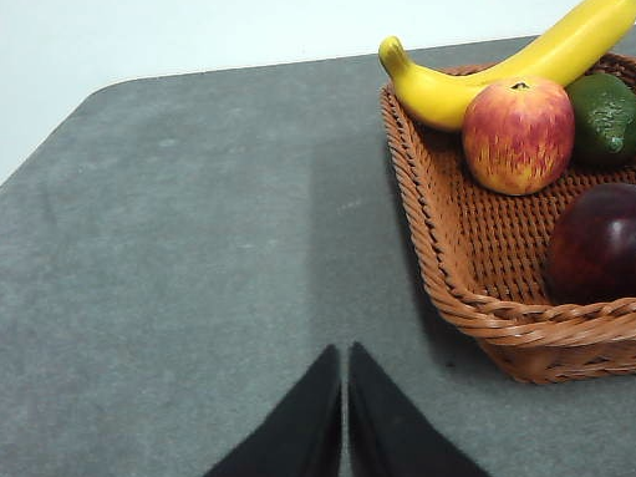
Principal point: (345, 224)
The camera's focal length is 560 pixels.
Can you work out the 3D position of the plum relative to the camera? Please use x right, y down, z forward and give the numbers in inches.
(4.7, 0.3, 9.6)

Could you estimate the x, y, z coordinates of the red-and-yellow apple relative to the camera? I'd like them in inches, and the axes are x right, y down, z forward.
(4.1, -2.1, 13.3)

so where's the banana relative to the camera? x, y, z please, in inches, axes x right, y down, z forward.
(5.0, -4.8, 15.8)

